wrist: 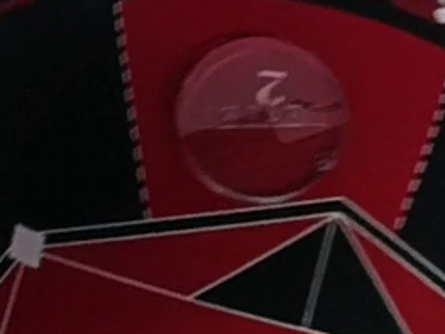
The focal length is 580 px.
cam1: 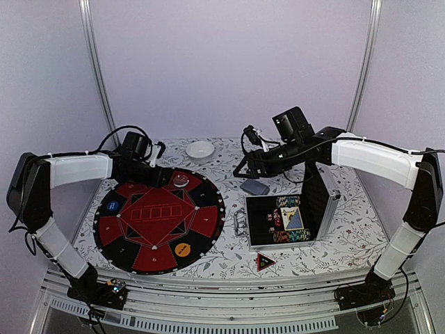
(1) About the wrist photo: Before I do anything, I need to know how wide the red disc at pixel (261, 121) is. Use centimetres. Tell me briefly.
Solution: Roughly 6 centimetres.
